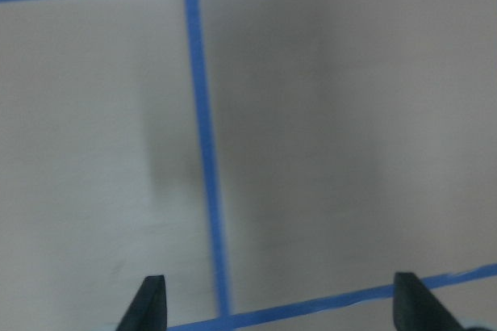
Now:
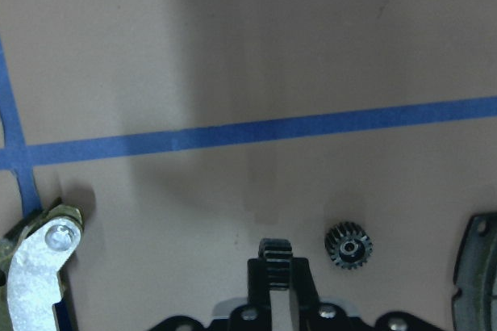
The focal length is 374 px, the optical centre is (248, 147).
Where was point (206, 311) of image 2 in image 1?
out of view
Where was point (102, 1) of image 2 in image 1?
out of view
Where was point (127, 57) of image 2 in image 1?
out of view
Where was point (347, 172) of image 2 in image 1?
out of view
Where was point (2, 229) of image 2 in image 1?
out of view
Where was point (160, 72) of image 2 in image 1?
out of view
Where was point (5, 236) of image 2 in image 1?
out of view
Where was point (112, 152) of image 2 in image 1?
out of view
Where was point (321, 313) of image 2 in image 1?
on the gripper
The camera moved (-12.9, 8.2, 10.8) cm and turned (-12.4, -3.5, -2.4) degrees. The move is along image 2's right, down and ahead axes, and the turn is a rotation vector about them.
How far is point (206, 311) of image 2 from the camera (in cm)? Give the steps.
Match in image 1: out of view, so can't triangulate
Estimated depth ≈ 19.8 cm
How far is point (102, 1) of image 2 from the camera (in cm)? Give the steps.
Match in image 1: out of view, so can't triangulate
Estimated depth ≈ 15.8 cm
